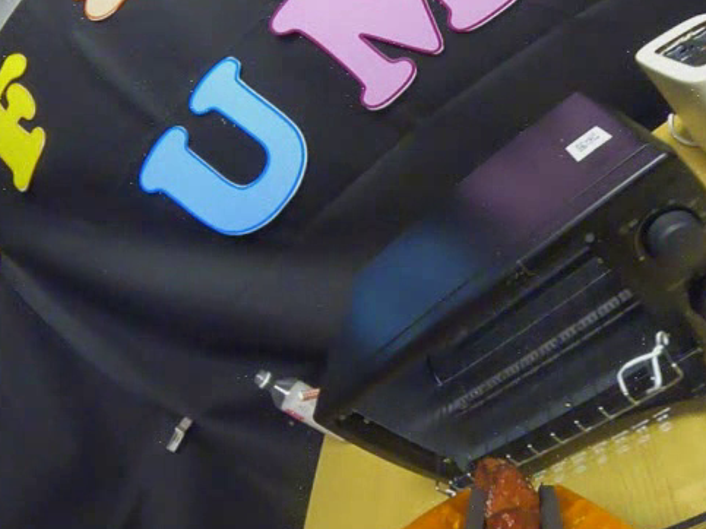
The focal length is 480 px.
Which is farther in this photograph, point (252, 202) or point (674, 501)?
point (252, 202)

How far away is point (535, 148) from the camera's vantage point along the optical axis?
358 millimetres

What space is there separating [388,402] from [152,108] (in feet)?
2.702

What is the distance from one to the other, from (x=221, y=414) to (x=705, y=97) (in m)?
1.063

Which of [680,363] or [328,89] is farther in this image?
[328,89]

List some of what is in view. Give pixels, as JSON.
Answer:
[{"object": "black toaster oven", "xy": [551, 294]}]

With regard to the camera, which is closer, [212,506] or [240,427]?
[212,506]

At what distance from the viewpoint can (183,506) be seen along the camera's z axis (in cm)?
82.5

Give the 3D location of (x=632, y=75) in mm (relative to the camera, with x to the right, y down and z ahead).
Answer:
(445, -391, 661)

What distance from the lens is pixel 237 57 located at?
801 millimetres

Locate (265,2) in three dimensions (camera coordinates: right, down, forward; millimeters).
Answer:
(-204, -537, 744)

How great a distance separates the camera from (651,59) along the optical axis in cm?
39.8

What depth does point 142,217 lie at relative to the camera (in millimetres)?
979

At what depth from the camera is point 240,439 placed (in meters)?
0.990

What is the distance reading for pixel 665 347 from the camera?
27.2cm

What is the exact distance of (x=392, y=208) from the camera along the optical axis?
873mm

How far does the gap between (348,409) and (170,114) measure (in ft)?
2.599

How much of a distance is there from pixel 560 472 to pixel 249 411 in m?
0.820
